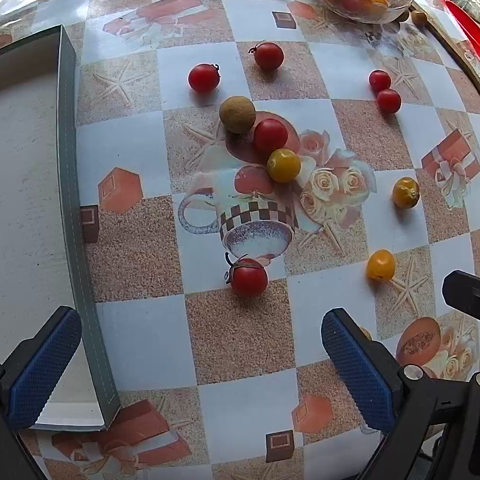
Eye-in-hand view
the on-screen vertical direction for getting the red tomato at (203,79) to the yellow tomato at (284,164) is down
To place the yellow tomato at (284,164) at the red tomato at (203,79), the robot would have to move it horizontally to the left in the image.
